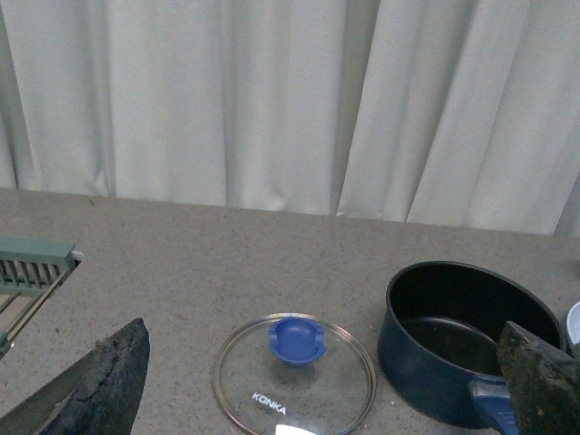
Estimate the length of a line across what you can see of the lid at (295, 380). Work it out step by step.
True size ≈ 16.6 cm
Edge pixels: (219, 353), (369, 408)
Size in the image = √((369 - 219)² + (408 - 353)²) = 160 px
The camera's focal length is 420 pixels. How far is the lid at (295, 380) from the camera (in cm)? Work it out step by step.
Distance = focal length × true size / size in the image = 420 × 16.6 / 160 = 43.6 cm
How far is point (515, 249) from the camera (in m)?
0.688
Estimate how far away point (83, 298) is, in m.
0.528
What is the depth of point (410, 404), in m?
0.420
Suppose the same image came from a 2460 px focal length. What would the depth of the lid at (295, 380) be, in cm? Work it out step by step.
Distance = focal length × true size / size in the image = 2460 × 16.6 / 160 = 255.2 cm
